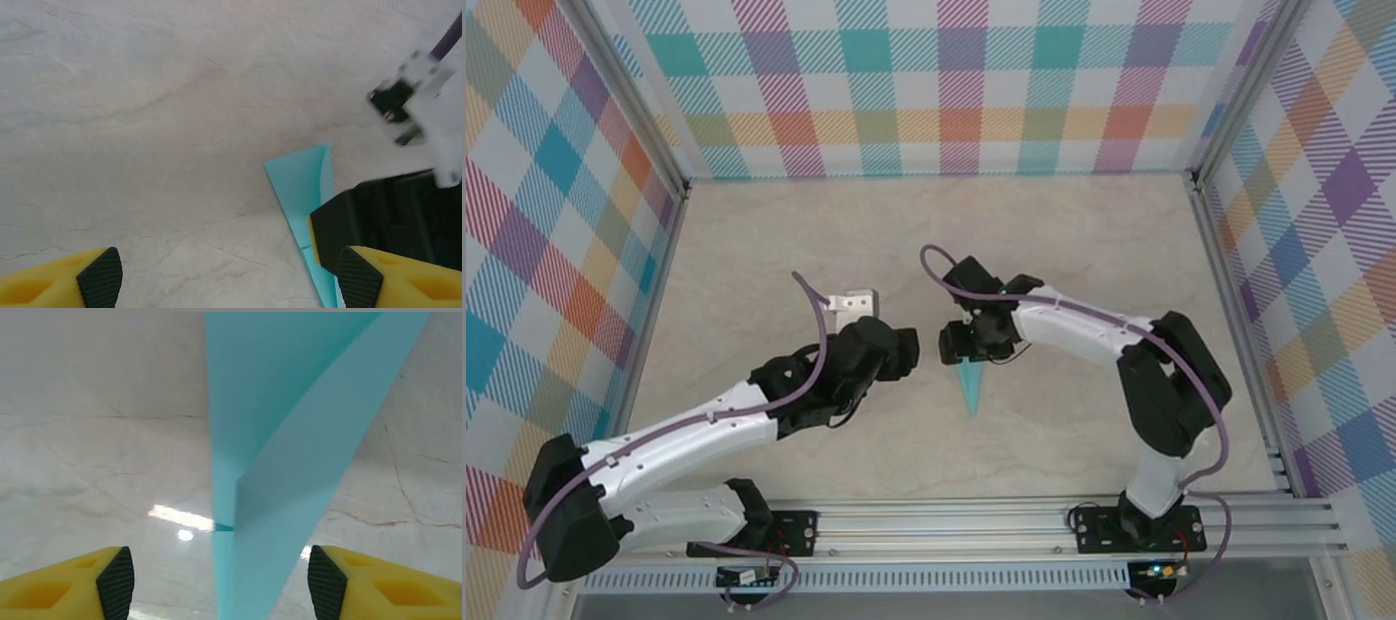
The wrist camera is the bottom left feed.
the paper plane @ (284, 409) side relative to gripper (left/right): right
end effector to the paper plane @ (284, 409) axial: 5.6cm
